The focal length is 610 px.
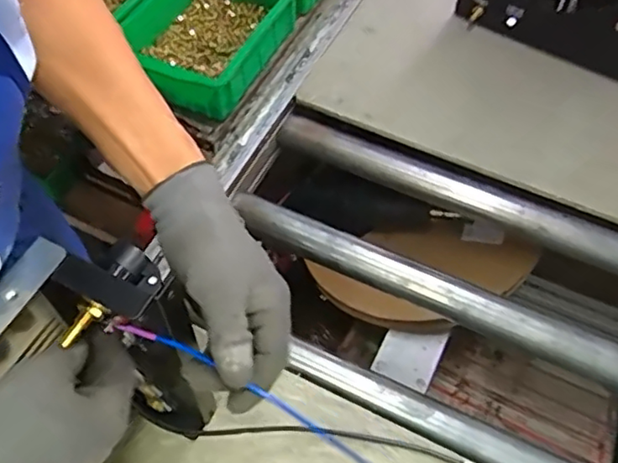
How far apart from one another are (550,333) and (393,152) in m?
0.303

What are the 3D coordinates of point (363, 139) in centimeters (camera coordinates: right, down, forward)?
(7.4, -12.4, 82.9)

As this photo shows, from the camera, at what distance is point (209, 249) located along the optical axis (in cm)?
38.2

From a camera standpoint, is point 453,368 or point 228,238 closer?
point 228,238

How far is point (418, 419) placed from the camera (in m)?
0.632

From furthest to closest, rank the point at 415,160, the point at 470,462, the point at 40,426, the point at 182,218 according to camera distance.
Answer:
the point at 415,160 > the point at 470,462 > the point at 182,218 > the point at 40,426

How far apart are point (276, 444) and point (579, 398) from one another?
68.8 centimetres

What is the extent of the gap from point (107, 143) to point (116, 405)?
173 mm

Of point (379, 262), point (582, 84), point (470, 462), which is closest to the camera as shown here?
point (470, 462)

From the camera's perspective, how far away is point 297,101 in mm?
843

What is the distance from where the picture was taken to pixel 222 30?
879mm

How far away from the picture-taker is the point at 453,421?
0.629 meters

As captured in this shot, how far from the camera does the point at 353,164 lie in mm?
835

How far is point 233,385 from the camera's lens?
383 mm

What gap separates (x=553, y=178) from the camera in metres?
0.969

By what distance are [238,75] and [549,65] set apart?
47.3 centimetres

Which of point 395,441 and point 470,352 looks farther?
point 470,352

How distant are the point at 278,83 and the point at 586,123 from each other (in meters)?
0.461

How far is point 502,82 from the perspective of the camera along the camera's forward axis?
3.256ft

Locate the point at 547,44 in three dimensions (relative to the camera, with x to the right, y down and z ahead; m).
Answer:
(0.348, -0.272, 0.906)

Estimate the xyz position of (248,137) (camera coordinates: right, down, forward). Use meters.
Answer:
(-0.081, -0.126, 0.811)

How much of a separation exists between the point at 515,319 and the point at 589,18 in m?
0.435

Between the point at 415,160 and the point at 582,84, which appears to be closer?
the point at 415,160
